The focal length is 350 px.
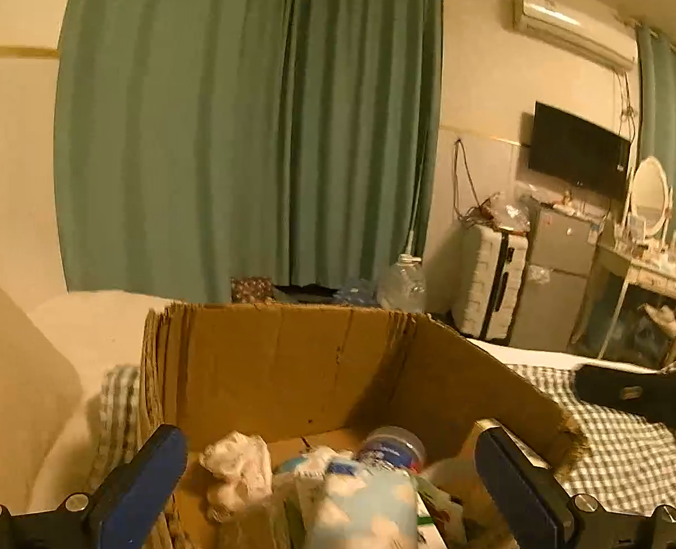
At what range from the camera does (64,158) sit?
22.57 inches

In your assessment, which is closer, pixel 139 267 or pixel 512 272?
pixel 139 267

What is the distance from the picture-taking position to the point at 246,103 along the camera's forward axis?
152.3 cm

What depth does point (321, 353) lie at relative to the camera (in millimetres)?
292

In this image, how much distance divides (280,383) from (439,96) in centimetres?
201.2

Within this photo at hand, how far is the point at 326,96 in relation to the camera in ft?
6.274

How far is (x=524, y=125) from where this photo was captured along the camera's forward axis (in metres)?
1.732

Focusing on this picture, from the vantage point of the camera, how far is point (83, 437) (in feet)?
0.971

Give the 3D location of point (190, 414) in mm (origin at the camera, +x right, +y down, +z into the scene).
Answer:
(-117, 107, 241)

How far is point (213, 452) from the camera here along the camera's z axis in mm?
224

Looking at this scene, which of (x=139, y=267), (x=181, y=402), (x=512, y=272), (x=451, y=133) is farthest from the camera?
(x=451, y=133)

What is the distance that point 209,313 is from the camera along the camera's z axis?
0.226 m

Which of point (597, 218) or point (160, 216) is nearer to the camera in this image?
point (160, 216)

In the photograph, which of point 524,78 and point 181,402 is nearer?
point 181,402

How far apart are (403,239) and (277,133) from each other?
0.985m

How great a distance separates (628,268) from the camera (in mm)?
1417

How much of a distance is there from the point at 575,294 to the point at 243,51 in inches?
81.31

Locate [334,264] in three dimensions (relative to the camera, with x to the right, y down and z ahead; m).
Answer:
(-0.020, -0.065, 2.202)

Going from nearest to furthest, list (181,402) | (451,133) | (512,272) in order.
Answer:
1. (181,402)
2. (512,272)
3. (451,133)

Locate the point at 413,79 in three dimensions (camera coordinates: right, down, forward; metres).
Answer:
(0.440, -1.163, 1.800)

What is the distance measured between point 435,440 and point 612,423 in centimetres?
31.0

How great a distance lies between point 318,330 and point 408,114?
6.321 ft

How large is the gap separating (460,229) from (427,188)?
305 millimetres
